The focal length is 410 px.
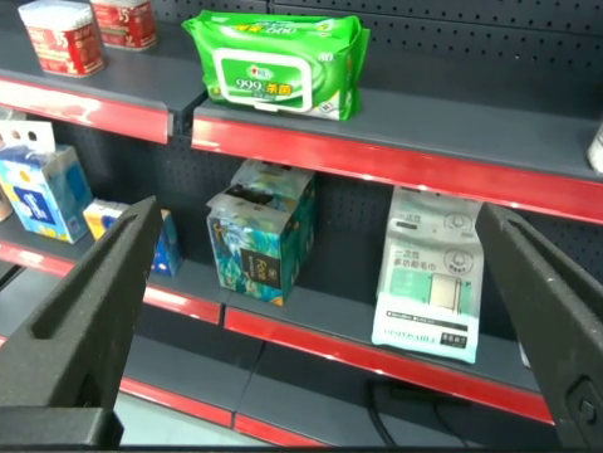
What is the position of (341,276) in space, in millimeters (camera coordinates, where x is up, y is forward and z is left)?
(-100, 824, -80)

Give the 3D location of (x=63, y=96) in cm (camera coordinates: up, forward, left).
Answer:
(17.1, 53.4, 31.3)

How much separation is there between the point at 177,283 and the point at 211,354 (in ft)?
1.124

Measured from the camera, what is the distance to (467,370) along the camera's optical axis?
0.681 metres

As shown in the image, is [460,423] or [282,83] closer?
[282,83]

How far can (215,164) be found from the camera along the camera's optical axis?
2.908ft

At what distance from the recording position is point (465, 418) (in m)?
0.979

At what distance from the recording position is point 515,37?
61.2 centimetres

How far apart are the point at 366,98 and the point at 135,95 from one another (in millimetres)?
298

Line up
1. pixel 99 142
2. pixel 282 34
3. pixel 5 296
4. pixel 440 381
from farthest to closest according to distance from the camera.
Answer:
pixel 5 296 → pixel 99 142 → pixel 440 381 → pixel 282 34

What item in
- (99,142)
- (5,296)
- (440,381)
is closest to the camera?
(440,381)

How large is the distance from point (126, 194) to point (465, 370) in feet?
2.640

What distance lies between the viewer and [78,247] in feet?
2.753

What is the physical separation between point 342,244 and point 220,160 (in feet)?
1.040

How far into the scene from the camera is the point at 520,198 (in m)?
0.436

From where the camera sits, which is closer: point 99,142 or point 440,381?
point 440,381

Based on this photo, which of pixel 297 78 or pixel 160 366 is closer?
pixel 297 78

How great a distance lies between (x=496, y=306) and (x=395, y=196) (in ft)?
0.933

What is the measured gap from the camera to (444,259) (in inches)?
28.90

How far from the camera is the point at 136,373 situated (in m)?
1.008

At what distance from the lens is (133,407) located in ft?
3.475

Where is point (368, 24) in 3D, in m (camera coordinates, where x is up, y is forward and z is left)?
(0.319, 0.657, -0.107)

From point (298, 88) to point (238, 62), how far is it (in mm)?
73
